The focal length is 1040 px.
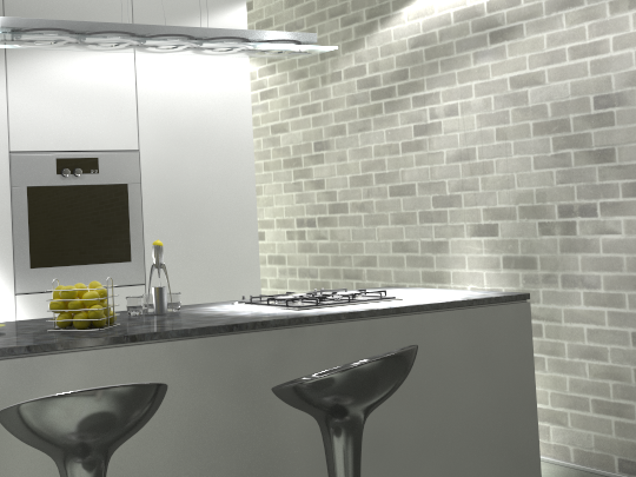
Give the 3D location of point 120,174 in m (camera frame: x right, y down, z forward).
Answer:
(-1.02, -0.33, 5.32)

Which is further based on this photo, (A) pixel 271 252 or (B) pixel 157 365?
(A) pixel 271 252

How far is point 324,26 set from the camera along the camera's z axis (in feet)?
23.2

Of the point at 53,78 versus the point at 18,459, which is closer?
the point at 18,459

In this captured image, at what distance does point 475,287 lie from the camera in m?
6.01

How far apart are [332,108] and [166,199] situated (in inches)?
75.6

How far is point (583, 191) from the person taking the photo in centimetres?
533

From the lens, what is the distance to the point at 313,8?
7151 millimetres

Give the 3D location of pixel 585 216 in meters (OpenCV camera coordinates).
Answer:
(1.32, -0.12, 5.33)

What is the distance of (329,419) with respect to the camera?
3123mm

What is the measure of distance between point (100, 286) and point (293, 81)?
4090 millimetres

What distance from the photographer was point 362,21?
6714mm

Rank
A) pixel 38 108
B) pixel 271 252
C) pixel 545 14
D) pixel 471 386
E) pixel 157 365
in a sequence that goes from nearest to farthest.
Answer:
pixel 157 365 → pixel 471 386 → pixel 38 108 → pixel 545 14 → pixel 271 252

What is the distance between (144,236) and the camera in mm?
5398

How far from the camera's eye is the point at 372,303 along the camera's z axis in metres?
4.09

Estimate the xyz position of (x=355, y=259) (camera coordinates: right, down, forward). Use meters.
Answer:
(0.24, 0.14, 6.92)

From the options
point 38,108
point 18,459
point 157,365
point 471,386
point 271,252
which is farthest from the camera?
point 271,252

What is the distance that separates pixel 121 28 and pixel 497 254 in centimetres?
270

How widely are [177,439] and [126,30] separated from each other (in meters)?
1.61

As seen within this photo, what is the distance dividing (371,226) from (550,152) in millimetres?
1576

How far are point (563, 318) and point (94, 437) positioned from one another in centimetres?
339

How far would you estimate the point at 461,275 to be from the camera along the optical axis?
6.10 meters

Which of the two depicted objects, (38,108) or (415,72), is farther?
(415,72)
